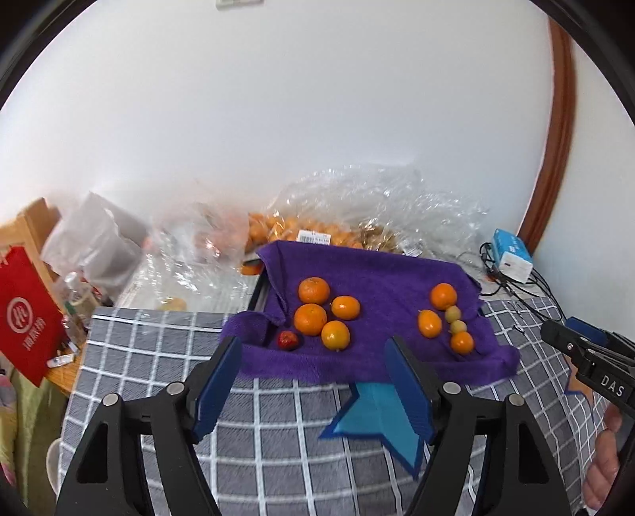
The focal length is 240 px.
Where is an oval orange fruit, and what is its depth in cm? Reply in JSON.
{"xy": [345, 307], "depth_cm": 30.0}
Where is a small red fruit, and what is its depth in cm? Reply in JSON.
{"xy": [287, 339], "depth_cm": 26.2}
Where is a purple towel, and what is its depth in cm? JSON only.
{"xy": [391, 285], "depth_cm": 36.9}
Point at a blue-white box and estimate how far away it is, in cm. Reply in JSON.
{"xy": [510, 255], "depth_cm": 40.7}
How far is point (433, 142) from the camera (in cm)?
40.8
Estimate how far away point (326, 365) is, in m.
0.229
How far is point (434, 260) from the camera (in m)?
0.383
